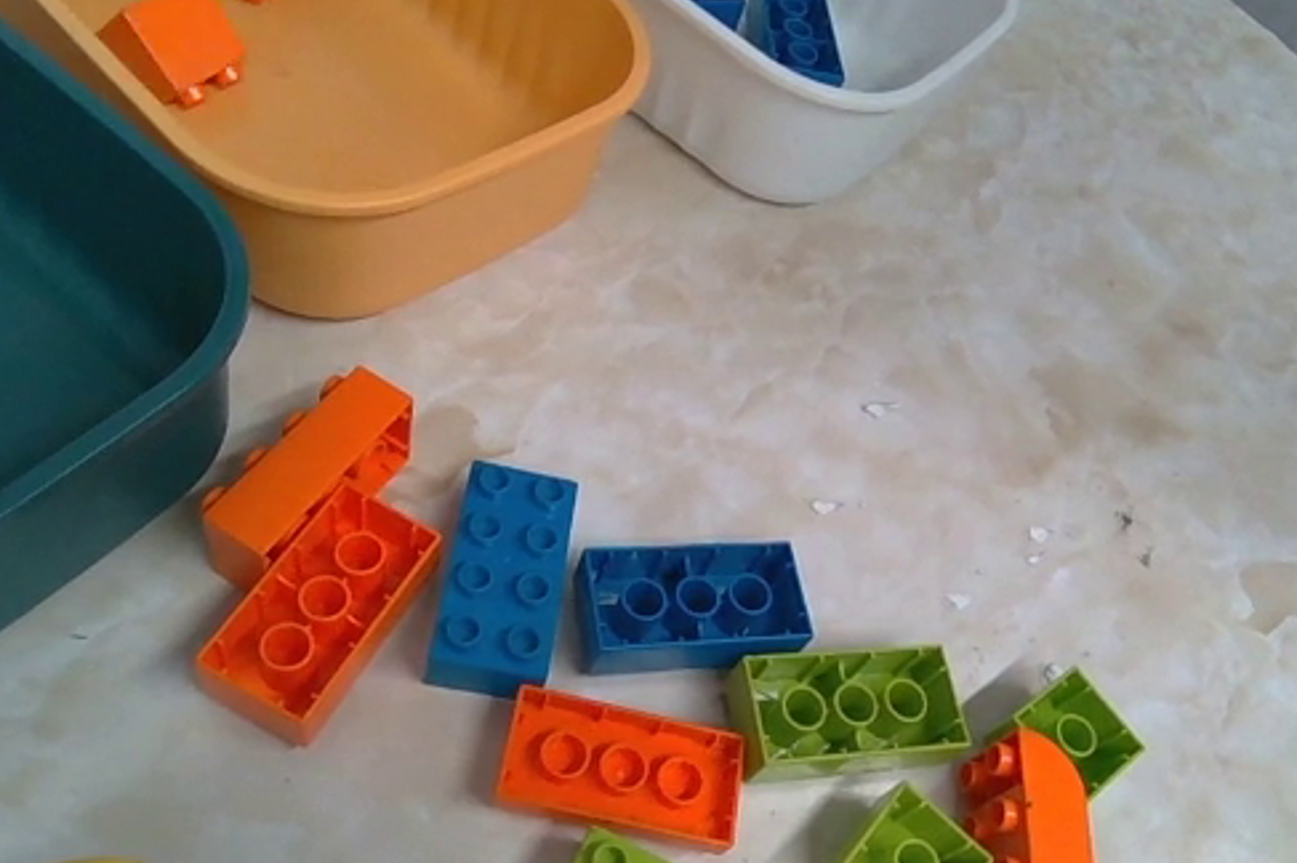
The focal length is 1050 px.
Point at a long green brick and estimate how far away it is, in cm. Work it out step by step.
Pixel: (1071, 715)
Edge pixels: (1031, 704), (1102, 787)
Size in pixels = sqrt((1102 - 1031)**2 + (787 - 704)**2) = 109 px
Actual size ~ 3.1 cm
Depth = focal length * actual size / size in pixels = 1050 * 3.1 / 109 = 29.9 cm
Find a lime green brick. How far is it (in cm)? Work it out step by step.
Pixel: (869, 709)
Edge pixels: (732, 720), (958, 705)
Size in pixels = sqrt((958 - 732)**2 + (720 - 705)**2) = 226 px
Actual size ~ 6.8 cm
Depth = focal length * actual size / size in pixels = 1050 * 6.8 / 226 = 31.6 cm
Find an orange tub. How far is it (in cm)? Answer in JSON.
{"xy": [443, 70], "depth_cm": 40.8}
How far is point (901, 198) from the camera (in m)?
0.448
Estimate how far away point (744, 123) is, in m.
0.388
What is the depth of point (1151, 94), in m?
0.546
